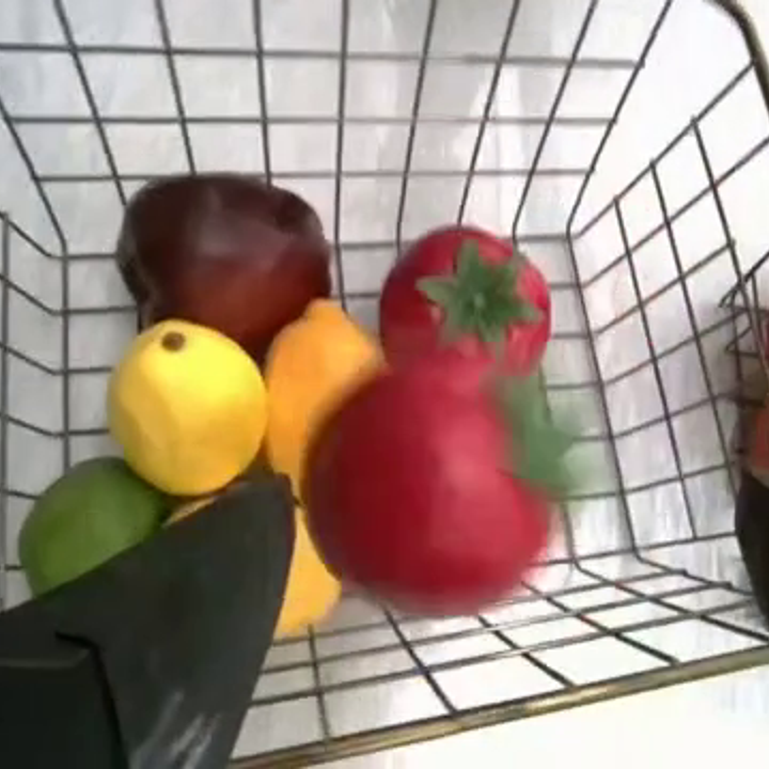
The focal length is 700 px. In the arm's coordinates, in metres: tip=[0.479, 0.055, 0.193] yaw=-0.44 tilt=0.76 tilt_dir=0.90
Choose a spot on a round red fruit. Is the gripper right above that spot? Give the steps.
Round red fruit: pixel (424, 481)
Spot straight below the gripper: (479, 532)
Gap right in the picture ≈ -0.012 m
Gap up in the picture ≈ 0.009 m
Picture right, in the arm's axes = (cos(yaw), sin(yaw)) = (cos(-0.44), sin(-0.44)) = (0.905, -0.426)
Picture up, in the arm's axes = (-sin(yaw), cos(yaw)) = (0.426, 0.905)
Move = gap right × picture right + gap up × picture up = -0.012 × (0.905, -0.426) + 0.009 × (0.426, 0.905) = (-0.007, 0.013) m
New position = tip + move = (0.479, 0.055) + (-0.007, 0.013) = (0.472, 0.068) m
Length of the move = √((-0.007)² + 0.013²) = 0.015 m
Lined up (within 0.02 m)? 0.015 < 0.02, so yes
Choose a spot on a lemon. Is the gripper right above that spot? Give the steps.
Lemon: pixel (189, 406)
Spot straight below the gripper: (479, 532)
Gap right in the picture ≈ -0.070 m
Gap up in the picture ≈ 0.051 m
Picture right, in the arm's axes = (cos(yaw), sin(yaw)) = (cos(-0.44), sin(-0.44)) = (0.905, -0.426)
Picture up, in the arm's axes = (-sin(yaw), cos(yaw)) = (0.426, 0.905)
Move = gap right × picture right + gap up × picture up = -0.070 × (0.905, -0.426) + 0.051 × (0.426, 0.905) = (-0.042, 0.076) m
New position = tip + move = (0.479, 0.055) + (-0.042, 0.076) = (0.437, 0.131) m
Length of the move = √((-0.042)² + 0.076²) = 0.087 m
Lined up (within 0.02 m)? 0.087 ≥ 0.02, so no
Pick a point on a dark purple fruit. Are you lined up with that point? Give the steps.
Dark purple fruit: pixel (221, 257)
Spot straight below the gripper: (479, 532)
Gap right in the picture ≈ -0.069 m
Gap up in the picture ≈ 0.109 m
Picture right, in the arm's axes = (cos(yaw), sin(yaw)) = (cos(-0.44), sin(-0.44)) = (0.905, -0.426)
Picture up, in the arm's axes = (-sin(yaw), cos(yaw)) = (0.426, 0.905)
Move = gap right × picture right + gap up × picture up = -0.069 × (0.905, -0.426) + 0.109 × (0.426, 0.905) = (-0.016, 0.128) m
New position = tip + move = (0.479, 0.055) + (-0.016, 0.128) = (0.463, 0.183) m
Length of the move = √((-0.016)² + 0.128²) = 0.129 m
Lined up (within 0.02 m)? 0.129 ≥ 0.02, so no
